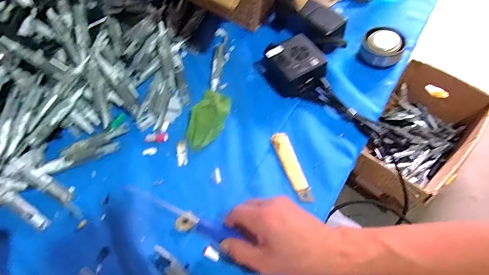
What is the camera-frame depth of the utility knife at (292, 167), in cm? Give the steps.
Edges: (277, 132), (307, 202)
Physical size parallel to the image plane ≈ 10.8 cm
Size in pixels = sqrt((307 - 277)^2 + (202 - 132)^2) = 76 px
Focal length ≈ 310 px
Depth = focal length * physical size / size in pixels = 310 * 10.8 / 76 = 44.1 cm
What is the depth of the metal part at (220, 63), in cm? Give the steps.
Edges: (222, 28), (215, 91)
Physical size parallel to the image plane ≈ 11.2 cm
Size in pixels = sqrt((222 - 215)^2 + (91 - 28)^2) = 63 px
Depth = focal length * physical size / size in pixels = 310 * 11.2 / 63 = 55.1 cm
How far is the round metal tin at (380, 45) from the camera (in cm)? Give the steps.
Edges: (357, 52), (403, 52)
Physical size parallel to the image plane ≈ 7.7 cm
Size in pixels = 403 - 357 = 46 px
Depth = focal length * physical size / size in pixels = 310 * 7.7 / 46 = 51.9 cm
